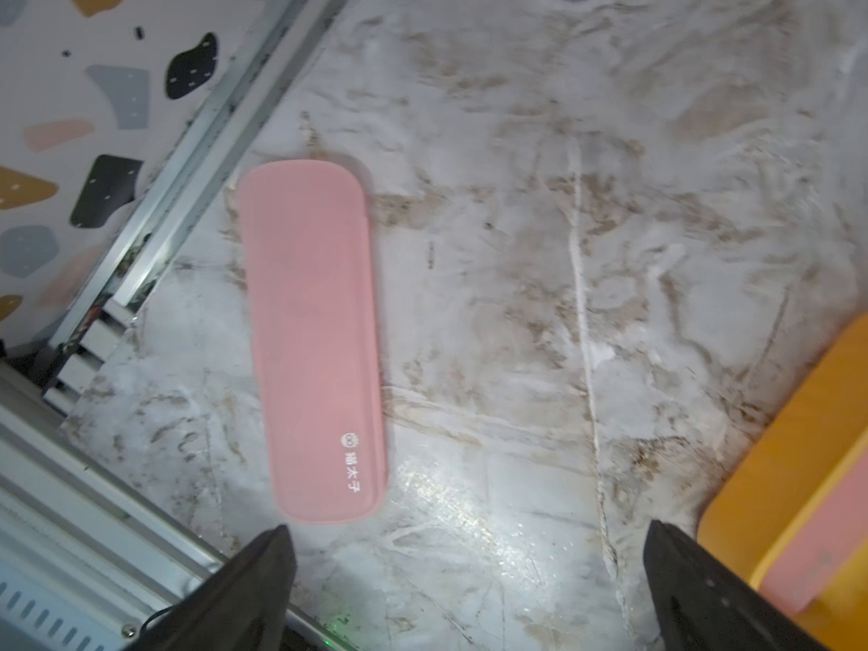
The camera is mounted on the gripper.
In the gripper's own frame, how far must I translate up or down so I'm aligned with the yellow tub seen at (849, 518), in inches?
In the gripper's frame, the vertical correction needed to align with the yellow tub seen at (849, 518) is 5.1 in down.
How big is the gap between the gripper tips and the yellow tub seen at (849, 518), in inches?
Around 12.3 in to the yellow tub seen at (849, 518).
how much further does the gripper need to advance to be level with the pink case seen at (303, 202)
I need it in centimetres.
16.8 cm more.
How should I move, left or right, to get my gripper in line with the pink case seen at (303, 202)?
My answer: left.
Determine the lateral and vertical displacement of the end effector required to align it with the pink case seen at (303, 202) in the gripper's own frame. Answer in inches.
In the gripper's frame, pointing the fingers straight at the pink case seen at (303, 202) calls for a shift of 3.9 in left and 2.3 in up.
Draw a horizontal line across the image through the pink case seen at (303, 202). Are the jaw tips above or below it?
The jaw tips appear below the pink case seen at (303, 202) in the image.
